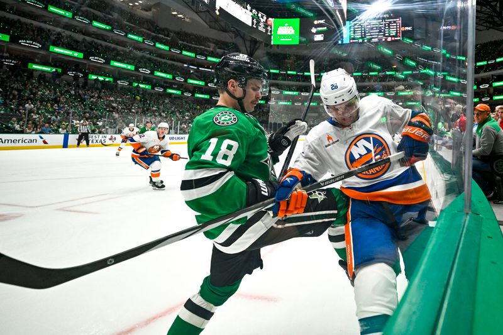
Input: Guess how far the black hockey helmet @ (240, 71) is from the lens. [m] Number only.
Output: 1.978
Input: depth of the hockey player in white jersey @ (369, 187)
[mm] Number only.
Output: 2040
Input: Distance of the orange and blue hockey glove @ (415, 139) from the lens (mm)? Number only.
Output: 1918
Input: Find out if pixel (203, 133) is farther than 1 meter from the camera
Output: Yes.
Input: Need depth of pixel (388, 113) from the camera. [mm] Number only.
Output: 2134
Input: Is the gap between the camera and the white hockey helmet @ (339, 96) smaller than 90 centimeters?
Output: No.
